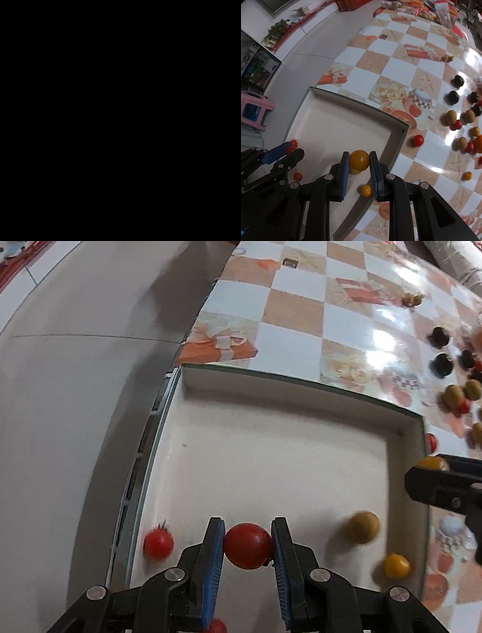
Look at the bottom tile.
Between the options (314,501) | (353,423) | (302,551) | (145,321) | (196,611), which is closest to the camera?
(196,611)

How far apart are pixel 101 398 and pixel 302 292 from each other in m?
0.818

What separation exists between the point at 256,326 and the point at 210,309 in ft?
0.181

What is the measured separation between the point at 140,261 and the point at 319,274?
133.4 centimetres

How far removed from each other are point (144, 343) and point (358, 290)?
0.860m

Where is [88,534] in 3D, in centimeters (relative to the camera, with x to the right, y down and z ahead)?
(-49.5, 30.5, 69.7)

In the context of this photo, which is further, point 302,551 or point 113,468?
point 113,468

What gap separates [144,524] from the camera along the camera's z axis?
0.157 metres

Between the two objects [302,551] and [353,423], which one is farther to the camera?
[353,423]

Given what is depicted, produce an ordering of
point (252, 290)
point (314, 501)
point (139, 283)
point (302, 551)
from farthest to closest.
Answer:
point (139, 283) > point (252, 290) > point (314, 501) > point (302, 551)

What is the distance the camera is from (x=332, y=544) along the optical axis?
0.577 feet

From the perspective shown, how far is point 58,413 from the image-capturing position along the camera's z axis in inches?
32.36

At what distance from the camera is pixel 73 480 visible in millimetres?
749

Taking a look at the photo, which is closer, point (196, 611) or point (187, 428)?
point (196, 611)

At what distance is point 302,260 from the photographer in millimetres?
304

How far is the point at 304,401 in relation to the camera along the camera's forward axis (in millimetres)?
210

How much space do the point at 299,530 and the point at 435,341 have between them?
31.8 centimetres

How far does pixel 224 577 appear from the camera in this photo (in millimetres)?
165

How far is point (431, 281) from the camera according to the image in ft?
1.067

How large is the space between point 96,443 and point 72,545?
0.361 metres

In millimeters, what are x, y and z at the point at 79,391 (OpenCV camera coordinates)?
(-622, -188, 856)

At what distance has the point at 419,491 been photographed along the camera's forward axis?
0.110 metres

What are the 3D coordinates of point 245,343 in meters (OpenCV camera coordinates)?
(0.003, -0.091, 0.242)
